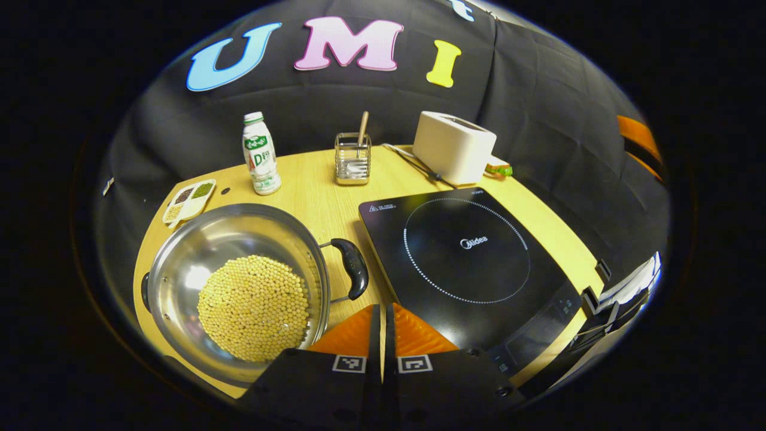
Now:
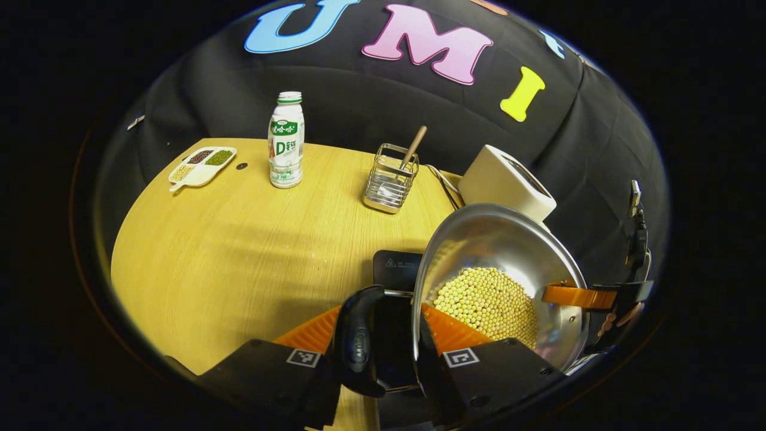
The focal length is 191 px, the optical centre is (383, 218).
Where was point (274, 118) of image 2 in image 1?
[245, 137]
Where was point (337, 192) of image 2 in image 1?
[314, 183]
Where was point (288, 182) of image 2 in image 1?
[271, 187]
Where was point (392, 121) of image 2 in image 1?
[340, 118]
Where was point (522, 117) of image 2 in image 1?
[449, 83]
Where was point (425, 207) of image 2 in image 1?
[390, 174]
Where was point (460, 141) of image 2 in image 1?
[403, 118]
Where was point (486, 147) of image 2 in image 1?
[423, 113]
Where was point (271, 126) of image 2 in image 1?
[245, 143]
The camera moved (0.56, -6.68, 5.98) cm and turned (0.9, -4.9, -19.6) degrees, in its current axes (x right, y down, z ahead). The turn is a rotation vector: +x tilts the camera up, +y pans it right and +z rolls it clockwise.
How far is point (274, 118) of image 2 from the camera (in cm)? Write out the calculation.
In image 1: (245, 137)
Lens distortion: too large to triangulate
Estimated depth: about 22.6 cm
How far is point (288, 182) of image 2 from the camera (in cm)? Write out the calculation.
In image 1: (271, 187)
Lens distortion: too large to triangulate
Estimated depth: about 32.4 cm
